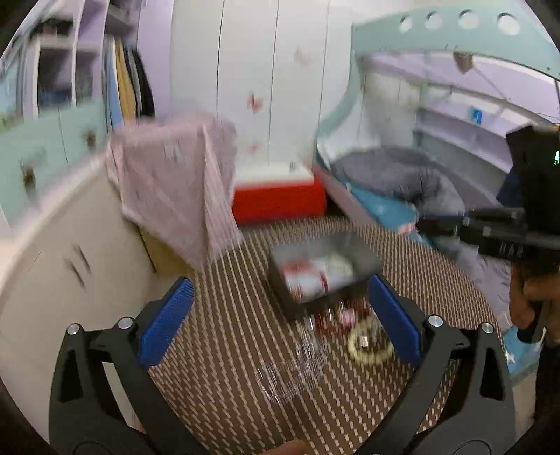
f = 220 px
Now find how far pixel (220, 148) is from pixel (158, 282). In cm, please. Roughly is fine. Digits only. -> 87
Quick one: depth of pixel (220, 148), in cm? Roughly is fine. Digits only. -> 117
Find the difference in distance from the camera, pixel (399, 217) versus pixel (135, 177). In cm, please. Roughly is fine. Digits only. -> 23
Along the viewing direction, how far away is pixel (228, 347), in cm? Roughly is fine. Digits only. -> 23
Tell me if pixel (132, 234) is beyond 200 centimetres from the camera. Reply YES or NO. -> NO
Between pixel (135, 177) and pixel (300, 166), how far is it, in cm? Roughly is fine. Digits only. -> 118
which of pixel (300, 166) and pixel (158, 282) does the camera see from farther away -> pixel (300, 166)
